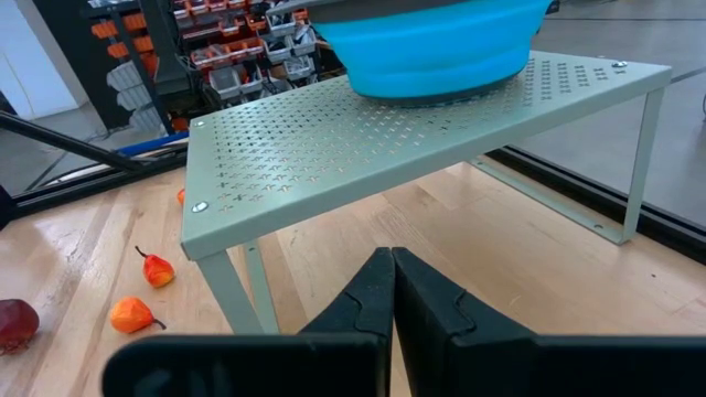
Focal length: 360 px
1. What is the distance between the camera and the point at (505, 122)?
21.0 centimetres
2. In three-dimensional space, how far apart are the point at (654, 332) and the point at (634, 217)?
10.5 centimetres
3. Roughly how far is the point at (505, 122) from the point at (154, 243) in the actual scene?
44.7 centimetres
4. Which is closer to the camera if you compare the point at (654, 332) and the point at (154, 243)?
the point at (654, 332)
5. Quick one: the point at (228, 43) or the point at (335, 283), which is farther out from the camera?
the point at (228, 43)
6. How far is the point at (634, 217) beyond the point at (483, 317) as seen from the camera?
24.1 centimetres
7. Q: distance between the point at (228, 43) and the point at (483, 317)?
247.2 centimetres
